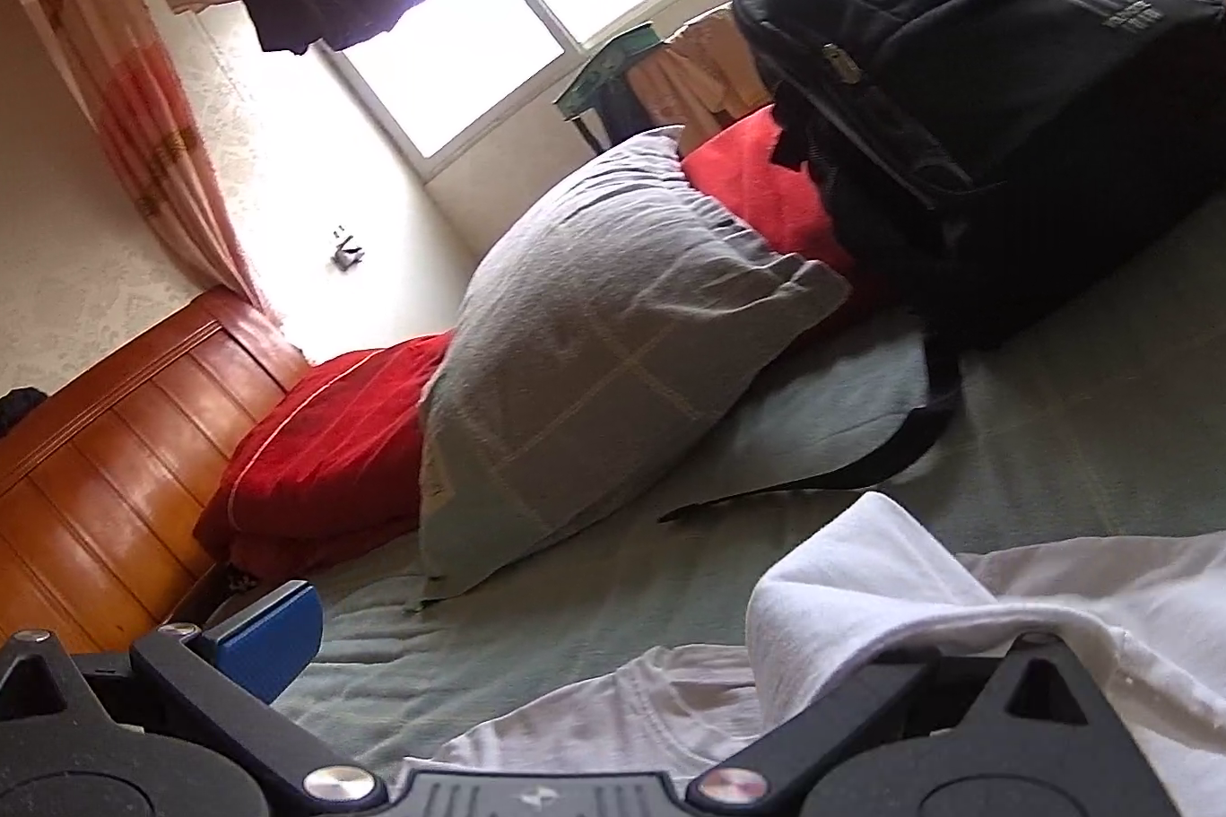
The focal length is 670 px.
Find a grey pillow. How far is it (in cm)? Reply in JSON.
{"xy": [629, 308], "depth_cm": 51.1}
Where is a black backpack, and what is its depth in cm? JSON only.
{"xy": [1002, 109], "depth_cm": 26.0}
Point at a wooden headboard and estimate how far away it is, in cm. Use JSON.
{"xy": [70, 534], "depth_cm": 102.0}
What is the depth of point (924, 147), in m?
0.291
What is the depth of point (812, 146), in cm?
40.4
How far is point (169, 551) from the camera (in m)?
1.158
